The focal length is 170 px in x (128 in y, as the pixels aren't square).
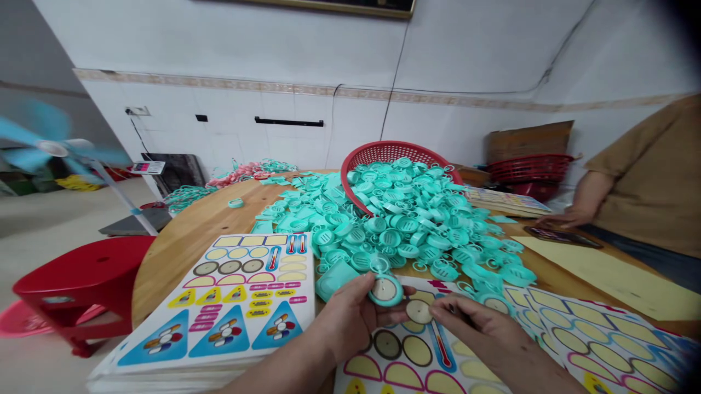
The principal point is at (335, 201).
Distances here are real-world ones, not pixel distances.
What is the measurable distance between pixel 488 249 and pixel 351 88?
1.55 m

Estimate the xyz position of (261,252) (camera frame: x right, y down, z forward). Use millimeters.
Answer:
(-151, 140, 352)

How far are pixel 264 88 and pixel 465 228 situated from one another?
1650mm

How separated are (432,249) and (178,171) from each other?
6.951 ft

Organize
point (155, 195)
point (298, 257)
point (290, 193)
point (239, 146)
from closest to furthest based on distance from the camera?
1. point (298, 257)
2. point (290, 193)
3. point (239, 146)
4. point (155, 195)

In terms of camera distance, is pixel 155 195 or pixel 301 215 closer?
pixel 301 215

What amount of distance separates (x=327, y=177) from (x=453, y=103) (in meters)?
1.52

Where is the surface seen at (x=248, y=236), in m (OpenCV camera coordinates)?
(-0.205, 0.110, 0.407)

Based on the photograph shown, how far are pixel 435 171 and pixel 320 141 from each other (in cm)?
117.9

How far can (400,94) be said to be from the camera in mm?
1331

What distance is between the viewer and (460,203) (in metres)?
0.47

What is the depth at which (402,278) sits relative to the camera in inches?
13.50

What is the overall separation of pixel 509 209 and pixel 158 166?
2373 mm

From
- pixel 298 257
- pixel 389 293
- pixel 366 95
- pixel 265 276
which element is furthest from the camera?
pixel 366 95

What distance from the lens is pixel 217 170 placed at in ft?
4.80

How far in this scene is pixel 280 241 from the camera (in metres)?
0.39

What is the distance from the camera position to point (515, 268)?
37.0 cm

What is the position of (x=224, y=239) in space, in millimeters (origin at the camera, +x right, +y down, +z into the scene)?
(-247, 115, 386)

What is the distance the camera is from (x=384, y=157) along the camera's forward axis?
2.086 feet

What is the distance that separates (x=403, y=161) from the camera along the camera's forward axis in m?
0.56

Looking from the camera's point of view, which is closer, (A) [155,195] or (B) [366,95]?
(B) [366,95]

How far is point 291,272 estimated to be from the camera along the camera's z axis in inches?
12.23

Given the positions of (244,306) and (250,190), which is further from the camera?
(250,190)
